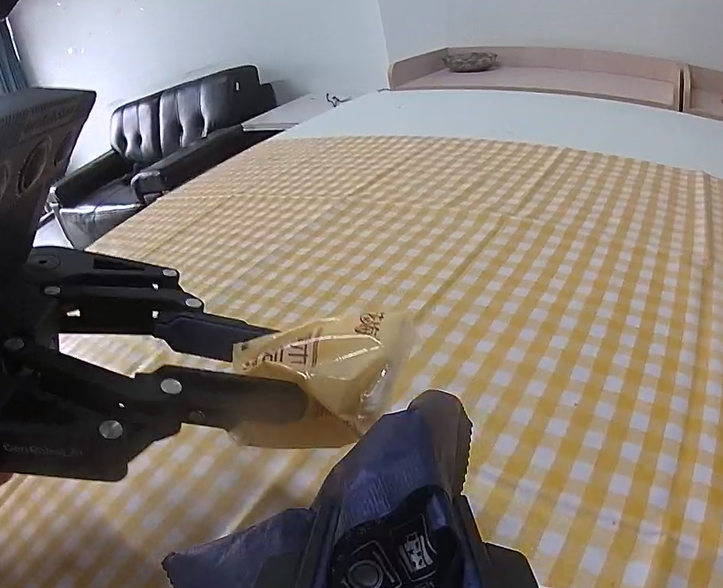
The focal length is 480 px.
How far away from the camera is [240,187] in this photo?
0.724 metres

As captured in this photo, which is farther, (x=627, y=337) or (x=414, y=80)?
(x=414, y=80)

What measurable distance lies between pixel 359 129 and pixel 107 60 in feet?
10.989

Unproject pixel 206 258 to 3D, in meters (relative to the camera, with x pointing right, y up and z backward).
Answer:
(-0.172, 0.044, -0.528)

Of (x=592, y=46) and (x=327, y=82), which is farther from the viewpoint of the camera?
(x=327, y=82)

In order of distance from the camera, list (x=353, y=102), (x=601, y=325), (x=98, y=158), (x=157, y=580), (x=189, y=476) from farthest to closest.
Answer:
1. (x=98, y=158)
2. (x=353, y=102)
3. (x=601, y=325)
4. (x=189, y=476)
5. (x=157, y=580)

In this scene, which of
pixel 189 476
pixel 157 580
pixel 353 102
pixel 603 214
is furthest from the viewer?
pixel 353 102

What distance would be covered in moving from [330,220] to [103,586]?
421 millimetres

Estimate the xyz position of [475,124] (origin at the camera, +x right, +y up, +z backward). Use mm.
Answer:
(184, 291, -772)

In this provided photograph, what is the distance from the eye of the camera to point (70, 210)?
276.0 centimetres

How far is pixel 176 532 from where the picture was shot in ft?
0.759

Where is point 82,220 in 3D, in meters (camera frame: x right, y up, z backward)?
(-1.705, 0.528, -2.647)

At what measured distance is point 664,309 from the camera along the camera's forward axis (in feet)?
1.041

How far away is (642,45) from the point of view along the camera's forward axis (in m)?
1.118

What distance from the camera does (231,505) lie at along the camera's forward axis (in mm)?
241

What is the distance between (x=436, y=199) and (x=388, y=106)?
0.552 meters

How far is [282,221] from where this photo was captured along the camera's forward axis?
566 mm

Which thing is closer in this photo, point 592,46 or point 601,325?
point 601,325

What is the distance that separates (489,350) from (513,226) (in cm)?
18.3

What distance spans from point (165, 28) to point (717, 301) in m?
3.229

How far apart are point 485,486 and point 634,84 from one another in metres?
1.280

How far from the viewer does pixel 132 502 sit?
254 mm

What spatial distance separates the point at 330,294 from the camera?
413 millimetres
